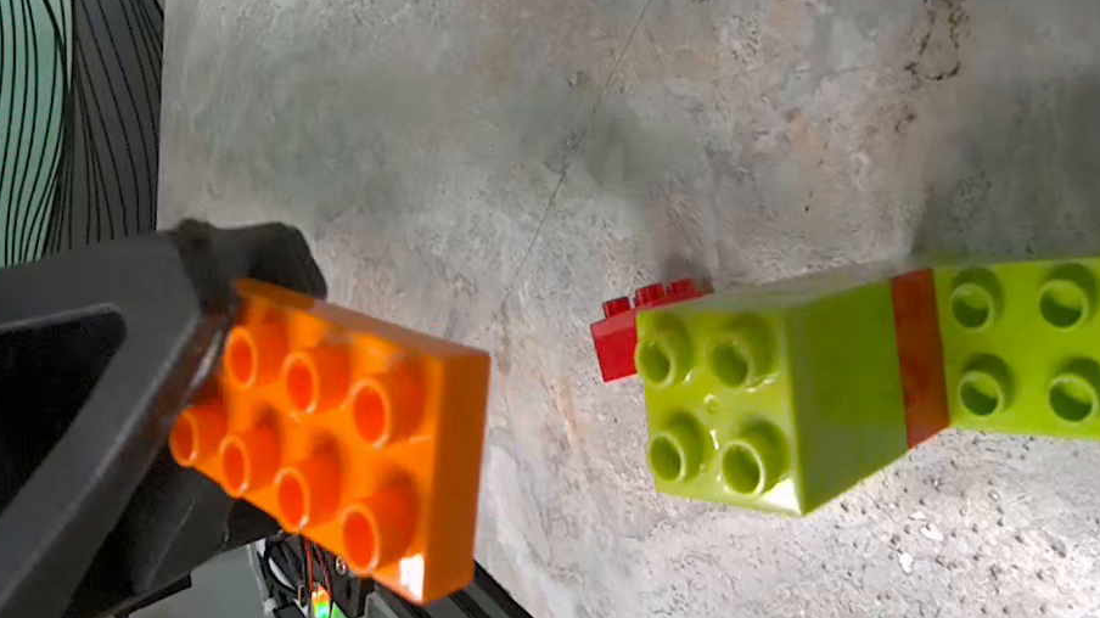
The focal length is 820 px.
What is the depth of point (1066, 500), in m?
0.206
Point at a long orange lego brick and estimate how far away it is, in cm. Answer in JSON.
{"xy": [340, 444], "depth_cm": 11.8}
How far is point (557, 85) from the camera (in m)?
0.316
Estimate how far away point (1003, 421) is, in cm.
16.1
